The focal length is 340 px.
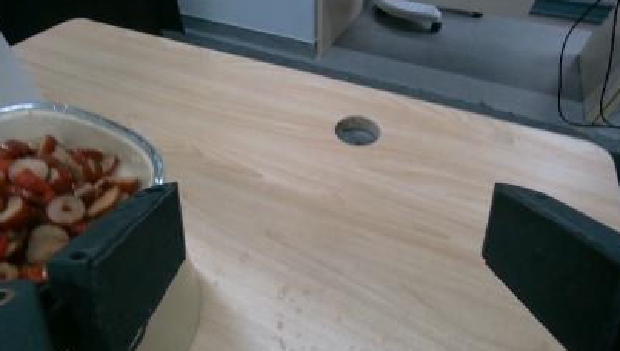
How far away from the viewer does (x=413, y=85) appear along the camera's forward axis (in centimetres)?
146.5

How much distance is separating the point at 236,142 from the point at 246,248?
13.0cm

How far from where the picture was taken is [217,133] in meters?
0.37

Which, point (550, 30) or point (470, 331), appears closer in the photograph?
point (470, 331)

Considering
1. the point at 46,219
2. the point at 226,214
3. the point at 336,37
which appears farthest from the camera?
the point at 336,37

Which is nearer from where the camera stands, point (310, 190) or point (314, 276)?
point (314, 276)

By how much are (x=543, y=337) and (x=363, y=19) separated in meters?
1.95

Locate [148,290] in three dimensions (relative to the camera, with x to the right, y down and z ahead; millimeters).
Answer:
(-36, 25, 73)

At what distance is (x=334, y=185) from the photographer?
31.8 cm

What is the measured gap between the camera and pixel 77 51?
19.33 inches

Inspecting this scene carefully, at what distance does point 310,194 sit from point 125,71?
332mm

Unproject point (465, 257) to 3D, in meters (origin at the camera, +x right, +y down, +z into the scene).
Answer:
(0.124, 0.066, 0.268)

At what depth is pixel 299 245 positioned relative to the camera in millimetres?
275

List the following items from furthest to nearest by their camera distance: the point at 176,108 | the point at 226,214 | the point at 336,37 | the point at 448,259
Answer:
the point at 336,37, the point at 176,108, the point at 226,214, the point at 448,259

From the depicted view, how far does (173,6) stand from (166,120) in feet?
4.37

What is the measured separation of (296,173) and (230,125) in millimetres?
106

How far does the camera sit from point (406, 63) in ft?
5.20

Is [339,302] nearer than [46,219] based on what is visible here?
No

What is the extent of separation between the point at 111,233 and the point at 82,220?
0.11m

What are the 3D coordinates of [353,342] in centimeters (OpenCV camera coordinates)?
(2.9, 11.3, 22.7)

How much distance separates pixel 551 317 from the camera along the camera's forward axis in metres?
0.07

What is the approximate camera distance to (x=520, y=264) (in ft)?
0.27

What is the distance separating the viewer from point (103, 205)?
0.16 meters
